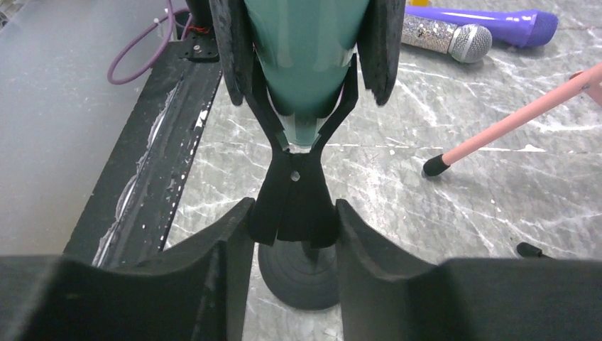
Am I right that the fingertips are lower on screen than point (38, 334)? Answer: No
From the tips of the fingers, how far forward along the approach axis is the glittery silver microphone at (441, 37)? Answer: Roughly 0.331 metres
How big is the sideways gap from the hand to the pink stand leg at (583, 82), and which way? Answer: Right: 0.223 metres
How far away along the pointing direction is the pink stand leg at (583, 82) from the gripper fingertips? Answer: Roughly 0.125 metres
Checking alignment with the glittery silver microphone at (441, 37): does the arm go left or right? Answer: Right
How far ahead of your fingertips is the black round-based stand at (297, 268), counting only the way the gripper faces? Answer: Roughly 0.043 metres
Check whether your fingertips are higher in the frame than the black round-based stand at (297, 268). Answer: Yes
